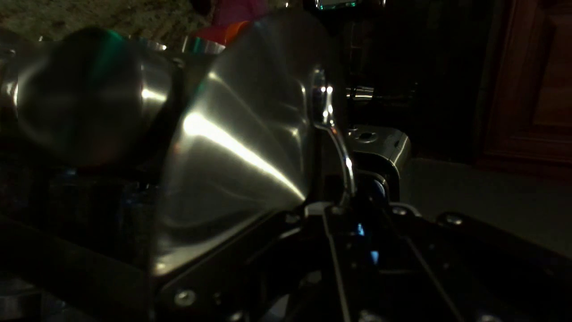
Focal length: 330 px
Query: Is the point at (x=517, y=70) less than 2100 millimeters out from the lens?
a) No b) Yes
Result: b
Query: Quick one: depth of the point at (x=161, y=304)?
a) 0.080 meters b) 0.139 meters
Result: a
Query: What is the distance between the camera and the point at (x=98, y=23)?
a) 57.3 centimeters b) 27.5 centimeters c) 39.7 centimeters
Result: c
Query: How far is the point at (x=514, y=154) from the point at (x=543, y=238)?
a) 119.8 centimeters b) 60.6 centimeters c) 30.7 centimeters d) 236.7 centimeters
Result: c
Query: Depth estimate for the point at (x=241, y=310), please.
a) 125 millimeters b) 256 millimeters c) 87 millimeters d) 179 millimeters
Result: c
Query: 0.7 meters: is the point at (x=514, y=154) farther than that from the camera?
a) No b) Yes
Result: b
